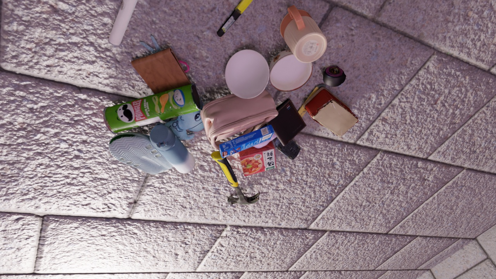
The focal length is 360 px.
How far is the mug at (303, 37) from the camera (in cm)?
81.9
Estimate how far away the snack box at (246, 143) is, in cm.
101.0
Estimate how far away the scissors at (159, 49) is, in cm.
84.3
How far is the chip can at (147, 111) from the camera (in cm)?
88.1
